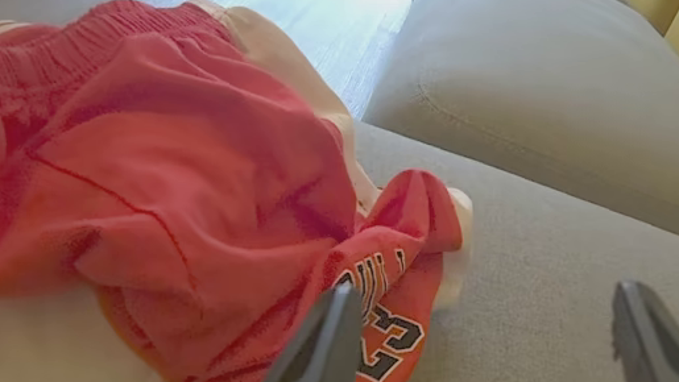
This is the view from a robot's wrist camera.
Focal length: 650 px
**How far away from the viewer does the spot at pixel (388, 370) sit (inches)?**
9.3 inches, roughly.

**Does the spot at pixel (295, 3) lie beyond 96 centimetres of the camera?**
Yes

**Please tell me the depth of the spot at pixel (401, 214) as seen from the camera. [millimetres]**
288 millimetres or so.

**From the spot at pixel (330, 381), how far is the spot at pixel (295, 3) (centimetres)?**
I get 188.0 centimetres.

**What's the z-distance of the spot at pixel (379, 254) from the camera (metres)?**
It's 0.245 metres away.

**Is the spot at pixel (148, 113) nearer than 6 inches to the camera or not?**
No

